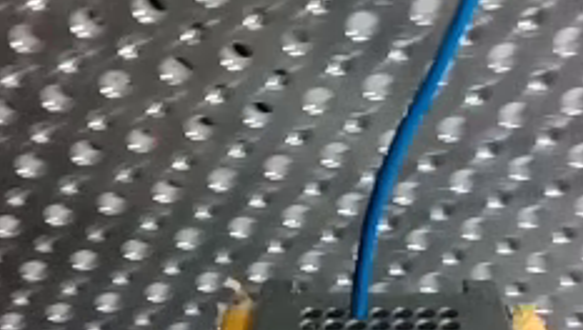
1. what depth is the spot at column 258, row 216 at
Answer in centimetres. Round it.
In camera coordinates, the spot at column 258, row 216 has a depth of 27 centimetres.
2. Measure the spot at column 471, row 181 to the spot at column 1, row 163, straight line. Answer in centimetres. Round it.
The 3D distance between the spot at column 471, row 181 and the spot at column 1, row 163 comes to 16 centimetres.
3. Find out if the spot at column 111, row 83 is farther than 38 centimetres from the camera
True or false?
False.
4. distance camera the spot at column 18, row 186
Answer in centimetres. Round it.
The z-distance from the camera to the spot at column 18, row 186 is 27 centimetres.
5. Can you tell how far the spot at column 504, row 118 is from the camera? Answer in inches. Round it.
Looking through the camera, the spot at column 504, row 118 is about 9 inches away.
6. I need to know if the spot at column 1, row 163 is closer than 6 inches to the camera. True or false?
False.
